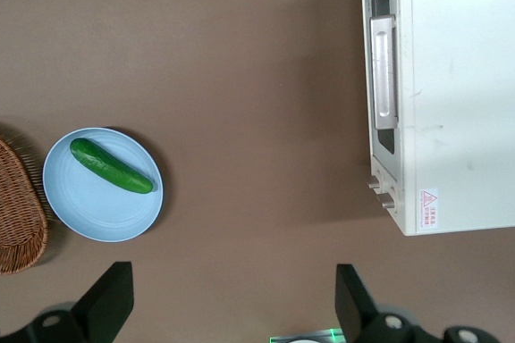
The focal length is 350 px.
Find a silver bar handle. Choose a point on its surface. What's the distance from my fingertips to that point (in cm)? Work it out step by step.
Where the fingertips would meet: pixel (240, 264), depth ≈ 15.5 cm
Silver bar handle: pixel (380, 24), depth ≈ 39.2 cm
Ahead = object depth - fingertip depth = 39.2 - 15.5 = 23.7 cm
Right of the fingertips ≈ 14.5 cm
Down from the fingertips ≈ -19.2 cm
Total distance = sqrt(ahead^2 + right^2 + down^2) = sqrt(23.7^2 + 14.5^2 + (-19.2)^2) = 33.8 cm
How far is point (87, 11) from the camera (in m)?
0.574
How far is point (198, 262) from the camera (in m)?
0.693
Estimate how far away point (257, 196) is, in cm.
65.3
